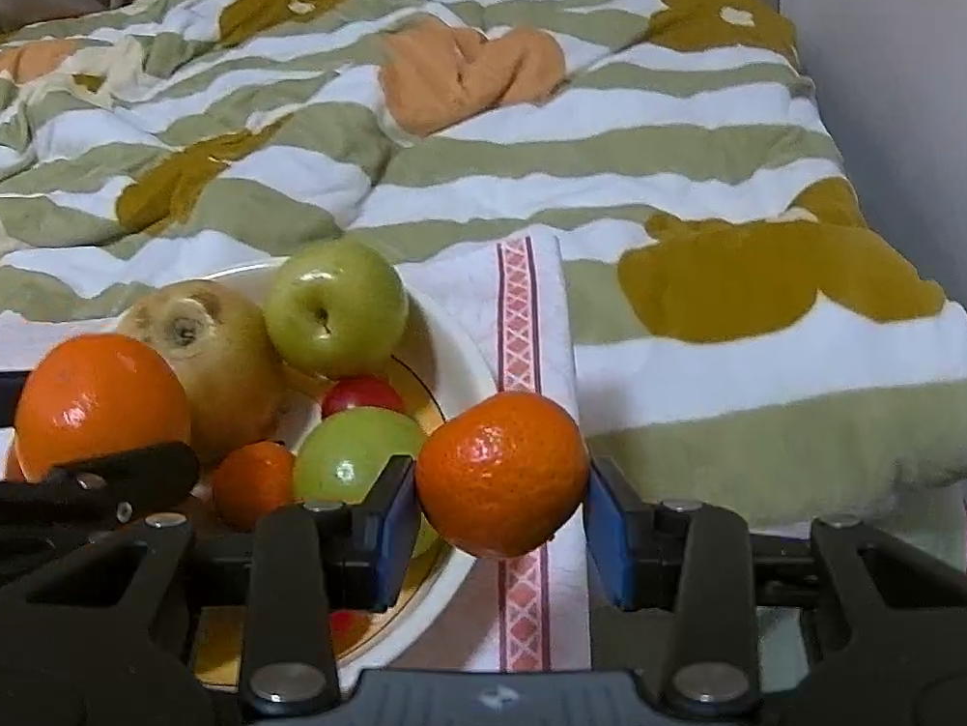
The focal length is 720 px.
What would you say the width of the mandarin at (505,469) is?
0.033 m

Depth estimate for the mandarin at (505,469), please.
0.125 m

Distance between the shallow cream ceramic bowl at (440,373) and the mandarin at (505,469) please
0.157 m

